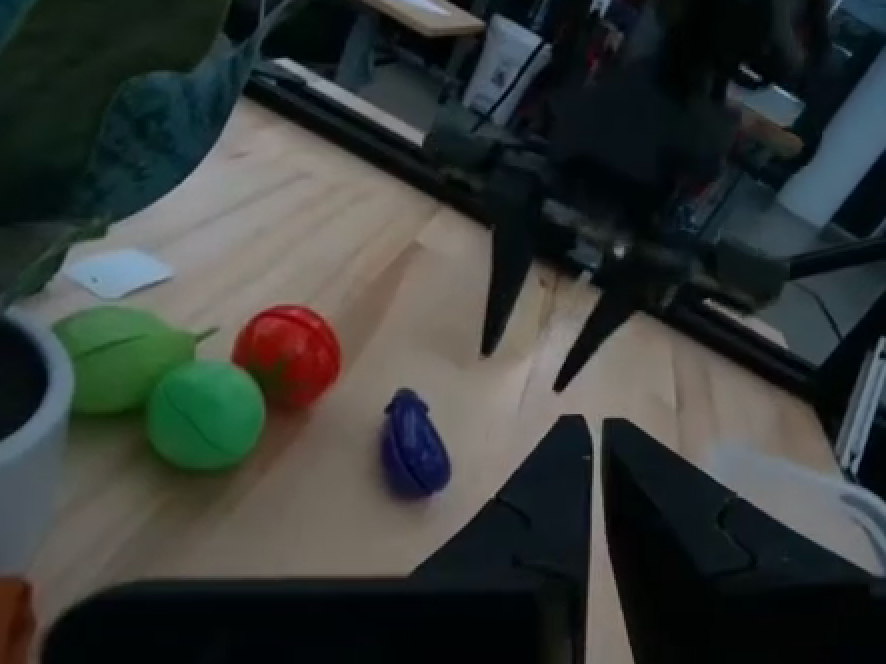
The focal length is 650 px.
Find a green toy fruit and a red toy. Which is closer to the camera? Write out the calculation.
Green toy fruit: at (207, 407), depth ≈ 27.8 cm
Red toy: at (287, 353), depth ≈ 32.6 cm
Comparison: 27.8 < 32.6
Closer to the camera: green toy fruit
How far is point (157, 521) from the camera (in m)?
0.27
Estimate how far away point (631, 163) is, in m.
0.28
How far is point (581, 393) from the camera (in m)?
0.53
